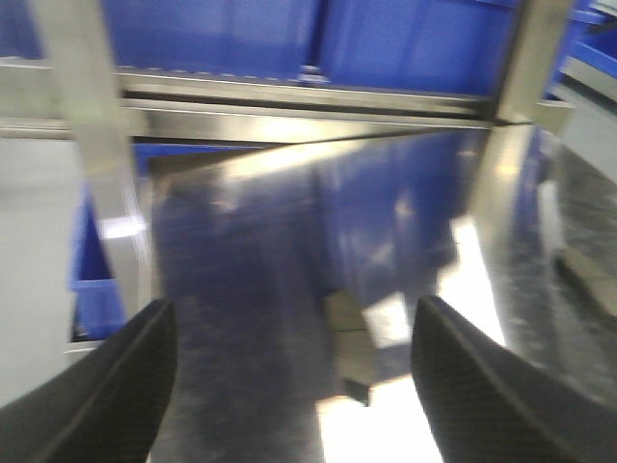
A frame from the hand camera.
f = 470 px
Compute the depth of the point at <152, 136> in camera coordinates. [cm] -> 62.2 cm
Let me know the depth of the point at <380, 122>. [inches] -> 27.9 in
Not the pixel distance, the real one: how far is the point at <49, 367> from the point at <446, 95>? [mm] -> 1116 mm
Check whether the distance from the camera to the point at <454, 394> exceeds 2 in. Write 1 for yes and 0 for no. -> 1
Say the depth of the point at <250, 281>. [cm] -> 46.0 cm
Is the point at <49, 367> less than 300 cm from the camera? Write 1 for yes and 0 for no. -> 1
